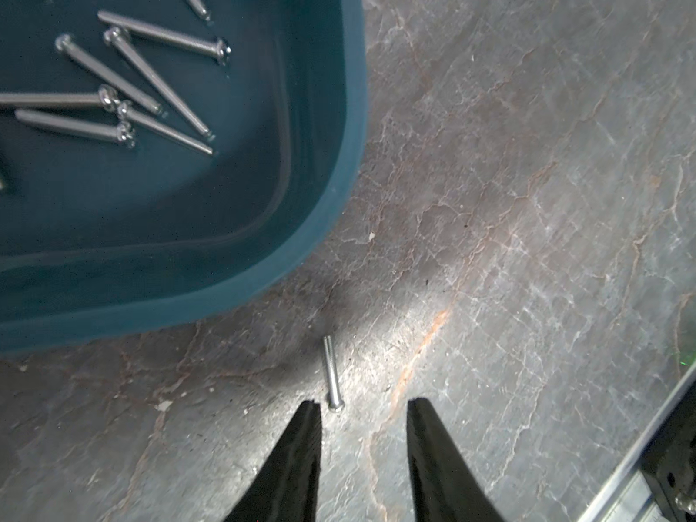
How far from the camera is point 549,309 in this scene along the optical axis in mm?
172

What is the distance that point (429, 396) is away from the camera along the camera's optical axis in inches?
5.97

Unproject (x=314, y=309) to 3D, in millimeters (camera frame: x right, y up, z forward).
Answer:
(-15, -21, 135)

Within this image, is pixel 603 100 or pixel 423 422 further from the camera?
pixel 603 100

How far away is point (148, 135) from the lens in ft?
0.37

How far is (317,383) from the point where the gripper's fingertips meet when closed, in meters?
0.04

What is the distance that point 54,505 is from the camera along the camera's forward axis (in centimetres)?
11.2

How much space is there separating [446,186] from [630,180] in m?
0.15

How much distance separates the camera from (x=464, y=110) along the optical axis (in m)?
0.15

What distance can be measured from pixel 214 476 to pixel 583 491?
0.22 metres

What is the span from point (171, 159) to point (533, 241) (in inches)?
7.41

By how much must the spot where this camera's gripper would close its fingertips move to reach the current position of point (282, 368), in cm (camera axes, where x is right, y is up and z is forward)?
(-3.3, 0.4, 3.5)

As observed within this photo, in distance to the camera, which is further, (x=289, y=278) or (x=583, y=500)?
(x=583, y=500)

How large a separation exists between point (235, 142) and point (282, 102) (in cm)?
2.6

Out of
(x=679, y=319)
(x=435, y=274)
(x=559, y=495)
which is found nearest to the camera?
(x=435, y=274)

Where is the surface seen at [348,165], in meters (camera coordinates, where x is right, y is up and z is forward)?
(0.000, 0.022, 0.070)

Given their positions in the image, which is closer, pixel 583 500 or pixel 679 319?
pixel 583 500

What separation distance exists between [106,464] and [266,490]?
0.316ft

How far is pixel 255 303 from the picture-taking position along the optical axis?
0.13 metres

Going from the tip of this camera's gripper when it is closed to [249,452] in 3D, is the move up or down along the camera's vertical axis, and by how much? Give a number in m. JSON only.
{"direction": "down", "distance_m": 0.029}

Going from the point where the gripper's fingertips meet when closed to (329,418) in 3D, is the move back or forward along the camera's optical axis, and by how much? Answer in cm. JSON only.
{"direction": "forward", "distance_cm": 4.1}

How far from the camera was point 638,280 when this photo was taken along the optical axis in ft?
0.63

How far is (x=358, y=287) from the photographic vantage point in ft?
0.46

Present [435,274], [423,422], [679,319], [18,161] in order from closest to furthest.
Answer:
[423,422] → [18,161] → [435,274] → [679,319]

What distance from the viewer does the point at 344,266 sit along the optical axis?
13.8 centimetres

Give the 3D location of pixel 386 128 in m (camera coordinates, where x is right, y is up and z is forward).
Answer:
(0.019, 0.061, 0.141)

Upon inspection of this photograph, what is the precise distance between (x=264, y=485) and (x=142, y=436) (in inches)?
3.38
